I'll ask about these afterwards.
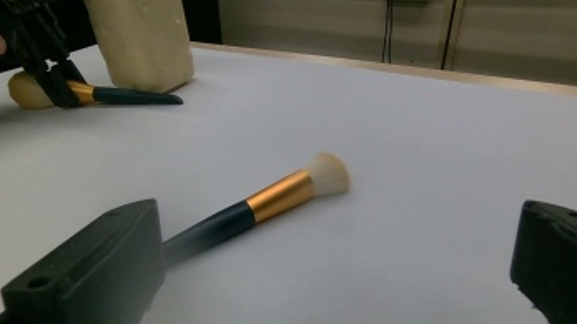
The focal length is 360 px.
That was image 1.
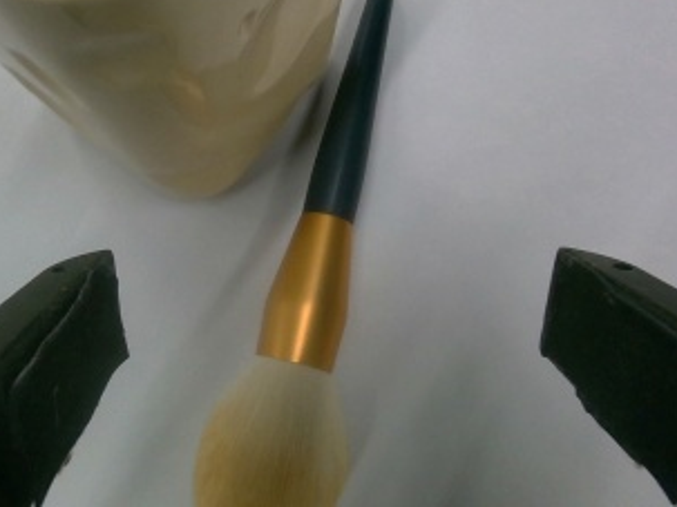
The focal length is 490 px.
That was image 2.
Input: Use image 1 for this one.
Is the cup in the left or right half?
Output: Left.
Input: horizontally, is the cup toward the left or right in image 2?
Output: Left.
